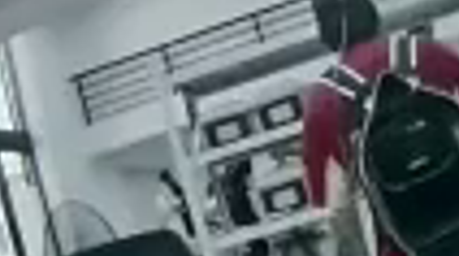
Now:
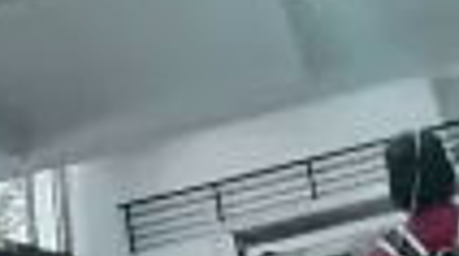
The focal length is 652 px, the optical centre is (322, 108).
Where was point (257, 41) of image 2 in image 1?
out of view
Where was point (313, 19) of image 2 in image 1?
out of view
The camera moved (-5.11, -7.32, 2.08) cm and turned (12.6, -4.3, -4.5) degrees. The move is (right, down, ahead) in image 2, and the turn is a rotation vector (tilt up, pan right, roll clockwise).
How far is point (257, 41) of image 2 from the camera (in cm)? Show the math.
Same point in image 1: out of view, so can't triangulate
Depth ≈ 353.7 cm
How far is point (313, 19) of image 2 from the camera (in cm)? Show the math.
Same point in image 1: out of view, so can't triangulate
Depth ≈ 347.9 cm
